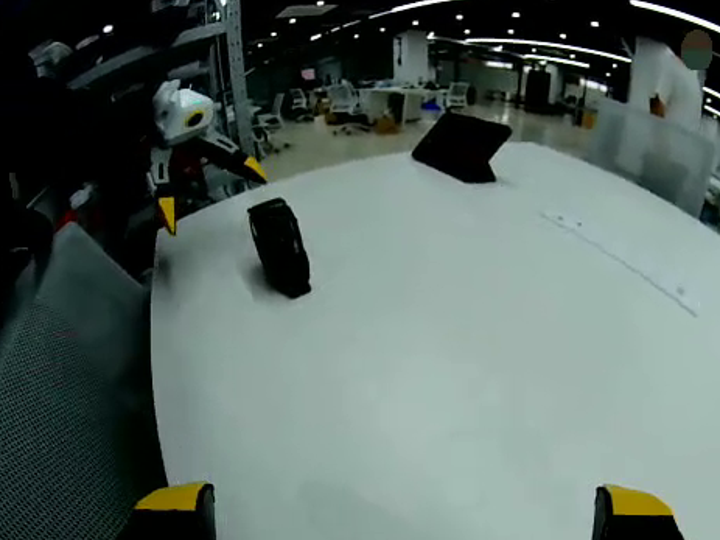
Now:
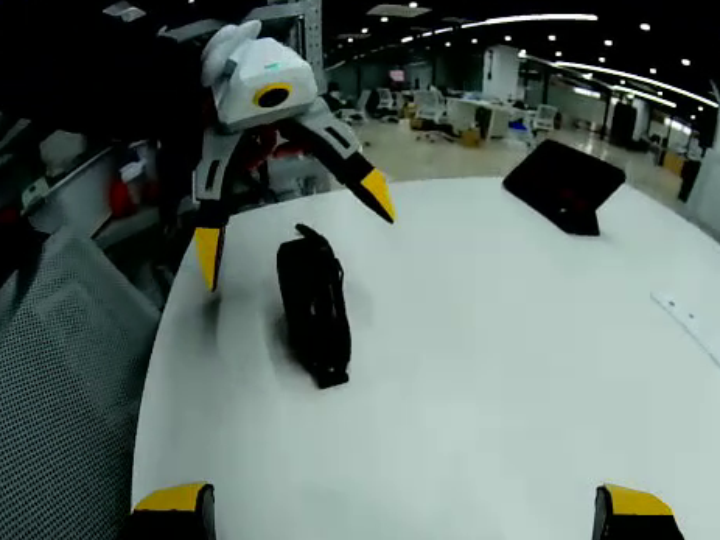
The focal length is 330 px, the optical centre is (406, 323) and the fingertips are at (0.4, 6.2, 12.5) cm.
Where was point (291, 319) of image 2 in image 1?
[265, 258]
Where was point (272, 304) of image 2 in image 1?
[244, 259]
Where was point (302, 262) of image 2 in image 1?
[268, 213]
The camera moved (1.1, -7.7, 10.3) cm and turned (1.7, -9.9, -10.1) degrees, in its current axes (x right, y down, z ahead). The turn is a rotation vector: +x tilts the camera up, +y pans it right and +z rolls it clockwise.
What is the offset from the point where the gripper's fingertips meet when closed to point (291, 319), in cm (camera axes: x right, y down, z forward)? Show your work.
In image 1: (265, 258)
Lens distortion: too large to triangulate
Estimated depth ≈ 25.5 cm
Right of the camera ≈ -9.2 cm
Down from the camera ≈ -0.3 cm
From the fingertips = (right, down, depth) - fingertips = (-9.2, -0.3, 25.5) - (0.4, 6.2, 12.5) = (-9.6, -6.5, 13.0) cm
Would closing now pinch that exact spot? no
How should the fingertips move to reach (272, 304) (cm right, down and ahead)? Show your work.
In image 1: (244, 259)
Lens distortion: too large to triangulate
Estimated depth ≈ 31.1 cm
Right of the camera ≈ -13.3 cm
Down from the camera ≈ -1.9 cm
From the fingertips = (right, down, depth) - fingertips = (-13.3, -1.9, 31.1) - (0.4, 6.2, 12.5) = (-13.7, -8.1, 18.6) cm
Would closing now pinch that exact spot? no
